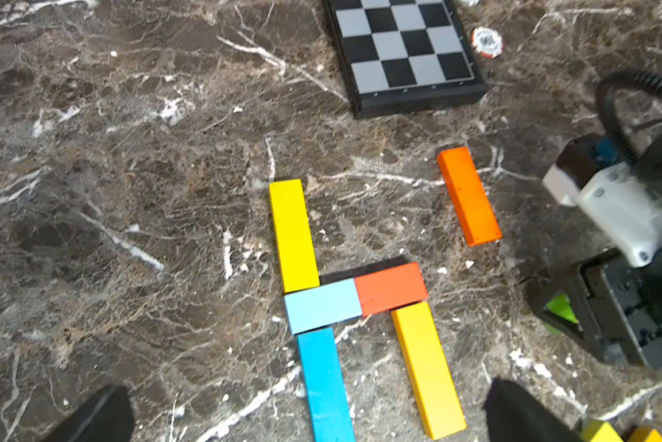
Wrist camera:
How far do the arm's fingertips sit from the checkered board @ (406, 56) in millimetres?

~365 millimetres.

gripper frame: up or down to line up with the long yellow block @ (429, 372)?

Down.

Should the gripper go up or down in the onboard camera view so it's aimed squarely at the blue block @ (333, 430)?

Down.

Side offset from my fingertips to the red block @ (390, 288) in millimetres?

Right: 74 millimetres.

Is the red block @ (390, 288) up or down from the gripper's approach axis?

Down.

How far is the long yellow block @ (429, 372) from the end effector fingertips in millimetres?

~253 millimetres.

